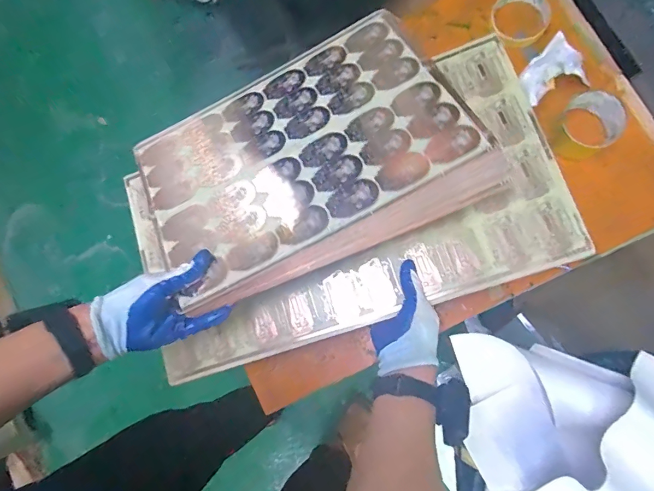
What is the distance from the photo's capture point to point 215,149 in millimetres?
596

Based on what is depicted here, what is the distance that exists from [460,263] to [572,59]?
341 millimetres

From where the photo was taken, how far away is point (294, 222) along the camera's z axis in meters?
0.520

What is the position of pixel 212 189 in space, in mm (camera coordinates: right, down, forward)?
(-163, -79, 568)

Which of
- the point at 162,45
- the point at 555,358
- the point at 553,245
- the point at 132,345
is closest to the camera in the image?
the point at 132,345

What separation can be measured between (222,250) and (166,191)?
0.146 meters

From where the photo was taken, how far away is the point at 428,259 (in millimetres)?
557

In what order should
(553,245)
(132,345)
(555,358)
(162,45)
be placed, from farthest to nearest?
(162,45) → (555,358) → (553,245) → (132,345)

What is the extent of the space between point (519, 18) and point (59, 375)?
0.775 m

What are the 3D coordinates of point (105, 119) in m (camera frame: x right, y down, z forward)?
(-0.795, -0.452, 1.439)

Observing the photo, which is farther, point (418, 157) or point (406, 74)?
point (406, 74)

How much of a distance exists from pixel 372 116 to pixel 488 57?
197 mm

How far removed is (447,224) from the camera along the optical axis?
0.559 m

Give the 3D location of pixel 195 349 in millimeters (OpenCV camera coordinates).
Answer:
(-194, 154, 593)

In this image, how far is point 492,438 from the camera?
618mm

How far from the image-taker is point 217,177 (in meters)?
0.574

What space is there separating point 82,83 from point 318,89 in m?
1.254

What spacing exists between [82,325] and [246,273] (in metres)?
0.186

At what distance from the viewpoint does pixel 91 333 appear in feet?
1.431

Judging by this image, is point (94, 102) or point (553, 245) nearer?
point (553, 245)

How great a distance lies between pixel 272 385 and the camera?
2.073 feet

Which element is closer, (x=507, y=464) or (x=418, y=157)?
(x=418, y=157)

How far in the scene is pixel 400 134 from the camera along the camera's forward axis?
531mm
